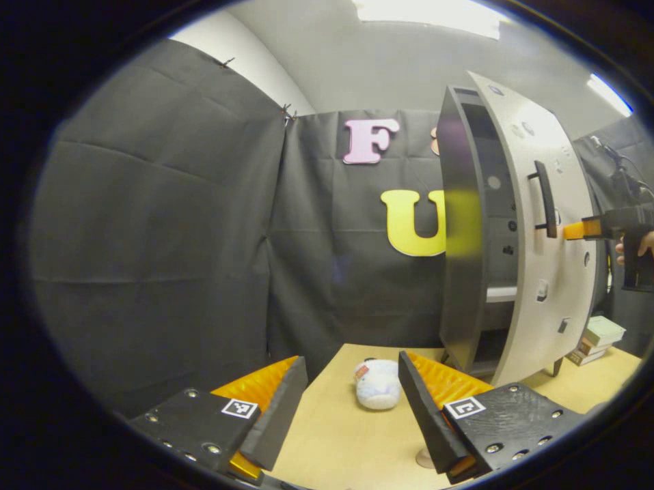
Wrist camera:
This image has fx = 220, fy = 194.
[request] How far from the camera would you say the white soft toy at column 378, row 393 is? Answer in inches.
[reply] 16.4 inches
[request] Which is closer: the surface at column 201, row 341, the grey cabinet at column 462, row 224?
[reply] The grey cabinet at column 462, row 224
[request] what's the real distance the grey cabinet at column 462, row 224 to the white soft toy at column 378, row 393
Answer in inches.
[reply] 22.1 inches
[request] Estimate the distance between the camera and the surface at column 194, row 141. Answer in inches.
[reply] 26.1 inches
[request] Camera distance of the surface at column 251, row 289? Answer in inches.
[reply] 38.6 inches
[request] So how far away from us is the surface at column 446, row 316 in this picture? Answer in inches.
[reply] 25.5 inches
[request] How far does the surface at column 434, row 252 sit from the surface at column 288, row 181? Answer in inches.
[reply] 34.3 inches
